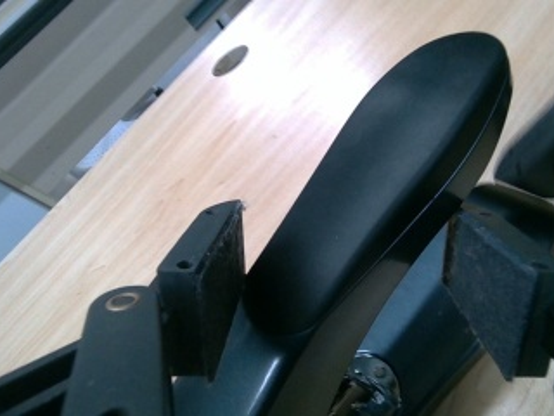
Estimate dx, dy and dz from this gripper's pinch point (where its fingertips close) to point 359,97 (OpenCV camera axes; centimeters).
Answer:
(4.1, -8.7, 15.7)

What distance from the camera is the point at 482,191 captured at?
16.5 centimetres

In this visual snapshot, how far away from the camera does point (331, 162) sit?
0.311ft

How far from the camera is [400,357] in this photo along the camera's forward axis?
0.145m

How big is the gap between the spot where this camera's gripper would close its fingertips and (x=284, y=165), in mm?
167

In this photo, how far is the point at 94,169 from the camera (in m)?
0.465

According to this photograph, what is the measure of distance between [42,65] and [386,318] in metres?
1.391

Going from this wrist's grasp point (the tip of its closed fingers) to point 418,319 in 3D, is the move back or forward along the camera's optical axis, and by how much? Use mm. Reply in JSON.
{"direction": "forward", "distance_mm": 37}

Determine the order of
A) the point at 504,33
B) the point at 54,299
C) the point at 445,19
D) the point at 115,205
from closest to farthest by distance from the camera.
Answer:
the point at 504,33, the point at 445,19, the point at 54,299, the point at 115,205

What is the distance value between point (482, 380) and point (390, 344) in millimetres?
36

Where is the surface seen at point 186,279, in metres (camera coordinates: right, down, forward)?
(-0.017, 0.013, 0.071)

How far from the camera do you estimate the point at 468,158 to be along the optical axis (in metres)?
0.080

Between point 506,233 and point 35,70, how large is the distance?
1.436m

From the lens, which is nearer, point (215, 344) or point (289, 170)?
point (215, 344)

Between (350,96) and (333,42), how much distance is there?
8.4 cm

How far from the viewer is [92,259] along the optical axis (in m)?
0.352

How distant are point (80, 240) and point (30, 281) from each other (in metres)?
0.069

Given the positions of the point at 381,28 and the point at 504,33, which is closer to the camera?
the point at 504,33

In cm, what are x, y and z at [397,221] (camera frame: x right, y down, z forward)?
(2.6, 0.3, 7.9)

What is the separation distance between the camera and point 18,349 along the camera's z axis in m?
0.337

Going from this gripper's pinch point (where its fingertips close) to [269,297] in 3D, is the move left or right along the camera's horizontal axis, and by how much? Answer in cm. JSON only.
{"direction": "left", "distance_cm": 2.0}

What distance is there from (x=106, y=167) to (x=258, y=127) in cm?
22.5

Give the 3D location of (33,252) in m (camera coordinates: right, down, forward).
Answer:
(-0.264, 0.048, 0.429)

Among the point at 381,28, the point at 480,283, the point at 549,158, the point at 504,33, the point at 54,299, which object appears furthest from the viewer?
the point at 54,299

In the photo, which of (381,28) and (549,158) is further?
(381,28)

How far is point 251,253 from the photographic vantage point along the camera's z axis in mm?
244

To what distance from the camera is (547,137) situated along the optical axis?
4.88 inches
